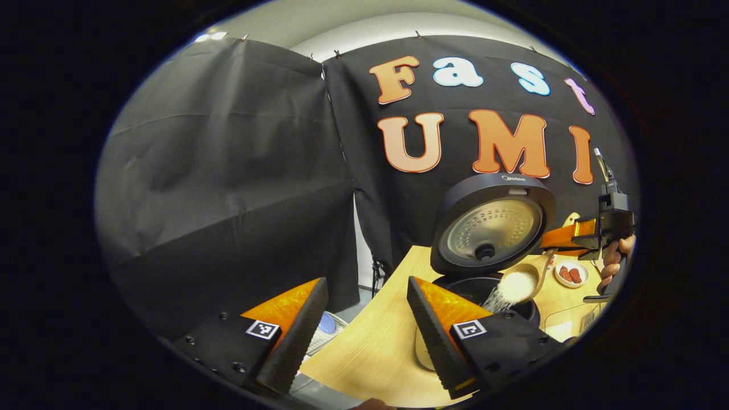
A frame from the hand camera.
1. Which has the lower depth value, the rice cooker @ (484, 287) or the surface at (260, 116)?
the rice cooker @ (484, 287)
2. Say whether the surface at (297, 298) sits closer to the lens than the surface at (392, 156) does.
yes
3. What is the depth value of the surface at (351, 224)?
~113.4 centimeters
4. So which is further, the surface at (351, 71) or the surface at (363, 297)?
the surface at (363, 297)
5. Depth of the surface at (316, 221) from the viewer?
~82.4 centimeters
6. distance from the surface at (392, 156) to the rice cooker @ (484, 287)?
~78.6 centimeters
